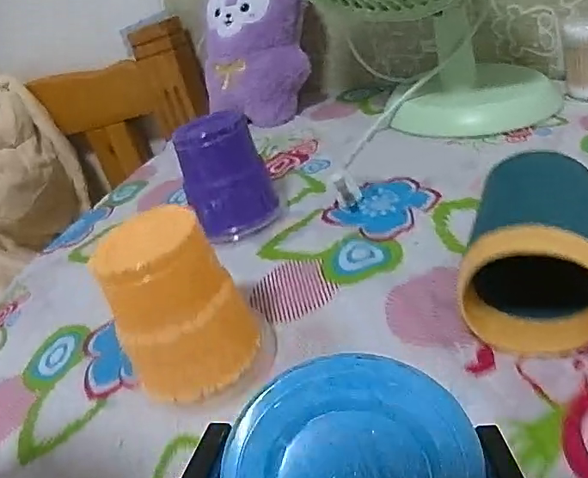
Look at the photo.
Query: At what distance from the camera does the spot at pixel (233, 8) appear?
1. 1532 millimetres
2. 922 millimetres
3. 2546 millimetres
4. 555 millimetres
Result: 4.
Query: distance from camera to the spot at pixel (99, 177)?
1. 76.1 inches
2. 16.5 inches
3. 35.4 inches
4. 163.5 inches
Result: 3.
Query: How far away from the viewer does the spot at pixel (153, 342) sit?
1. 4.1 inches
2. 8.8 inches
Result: 2.
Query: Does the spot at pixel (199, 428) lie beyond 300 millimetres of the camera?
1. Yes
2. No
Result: 2.
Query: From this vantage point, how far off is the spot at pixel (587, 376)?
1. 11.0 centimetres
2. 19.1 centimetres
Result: 2.
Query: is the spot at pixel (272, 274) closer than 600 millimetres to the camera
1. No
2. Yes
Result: 2.
